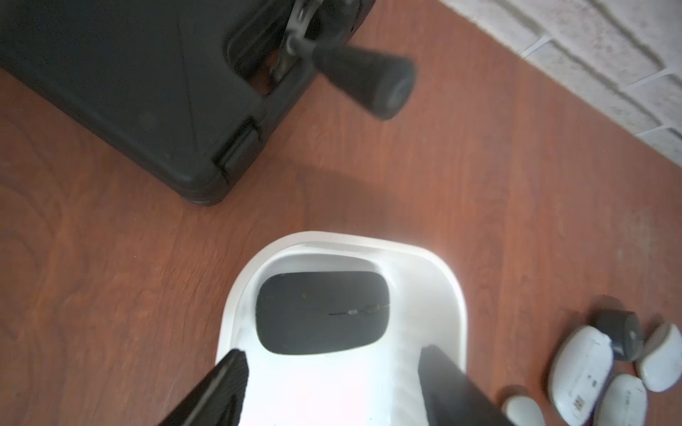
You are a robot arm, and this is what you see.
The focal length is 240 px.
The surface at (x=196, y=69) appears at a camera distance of 5 inches.
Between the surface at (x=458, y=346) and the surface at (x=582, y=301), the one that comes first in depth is the surface at (x=458, y=346).
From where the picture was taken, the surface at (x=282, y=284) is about 7 inches away.
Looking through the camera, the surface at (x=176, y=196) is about 7 inches away.
